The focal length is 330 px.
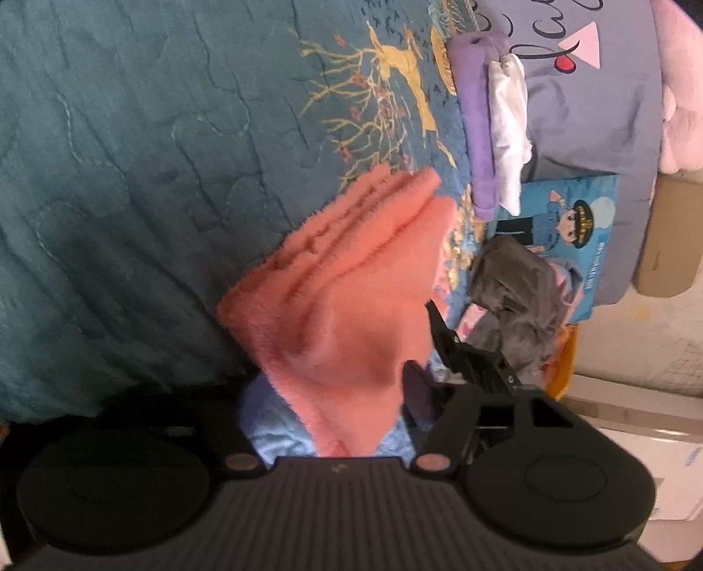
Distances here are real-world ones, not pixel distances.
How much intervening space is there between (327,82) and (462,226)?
0.299 m

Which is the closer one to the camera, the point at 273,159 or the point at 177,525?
the point at 177,525

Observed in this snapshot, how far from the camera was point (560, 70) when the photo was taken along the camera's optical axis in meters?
0.418

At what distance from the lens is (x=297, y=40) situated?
13.7 centimetres

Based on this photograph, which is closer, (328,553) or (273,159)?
(328,553)

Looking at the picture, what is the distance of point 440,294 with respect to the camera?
1.232 ft

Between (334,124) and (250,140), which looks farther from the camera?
(334,124)

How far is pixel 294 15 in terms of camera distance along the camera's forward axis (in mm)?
132

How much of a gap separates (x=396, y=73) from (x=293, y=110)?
12.9cm

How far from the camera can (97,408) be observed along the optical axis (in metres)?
0.090

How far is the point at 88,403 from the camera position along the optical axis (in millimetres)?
88

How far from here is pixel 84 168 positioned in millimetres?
78

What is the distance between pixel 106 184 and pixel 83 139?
1.9cm

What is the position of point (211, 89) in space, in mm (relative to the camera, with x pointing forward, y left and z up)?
(109, 52, 81)

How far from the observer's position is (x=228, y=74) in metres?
0.113

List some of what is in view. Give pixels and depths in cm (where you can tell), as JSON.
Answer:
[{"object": "blue quilted bedspread", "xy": [132, 154], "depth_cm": 9.0}, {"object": "cartoon bag", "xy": [567, 220], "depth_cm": 54.0}, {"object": "grey crumpled garment", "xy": [514, 281], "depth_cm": 54.2}, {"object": "folded salmon-pink fleece cloth", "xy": [352, 281]}]

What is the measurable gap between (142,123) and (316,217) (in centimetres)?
10.1

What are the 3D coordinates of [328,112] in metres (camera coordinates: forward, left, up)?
(0.165, 0.005, 0.098)
